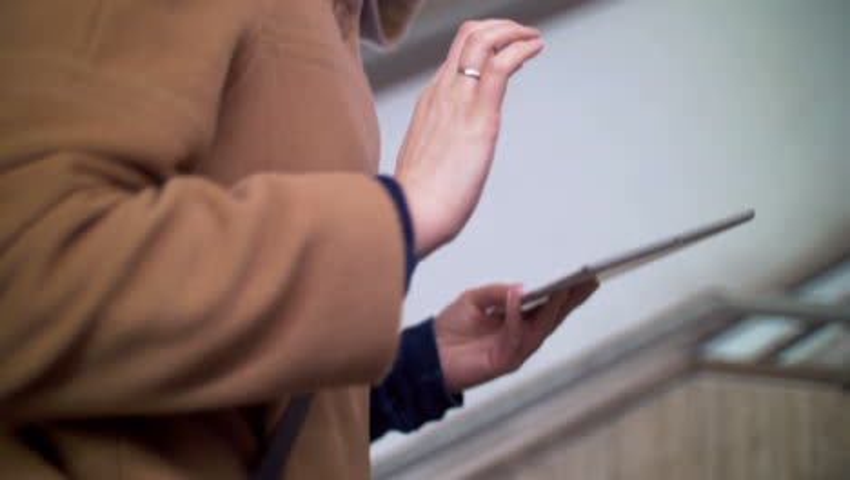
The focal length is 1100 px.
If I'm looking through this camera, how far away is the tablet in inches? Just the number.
31.5

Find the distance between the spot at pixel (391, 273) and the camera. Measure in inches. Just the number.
23.6

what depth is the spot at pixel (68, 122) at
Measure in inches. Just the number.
22.4

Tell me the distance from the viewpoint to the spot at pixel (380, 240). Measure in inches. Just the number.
23.7

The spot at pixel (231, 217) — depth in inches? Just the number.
22.9

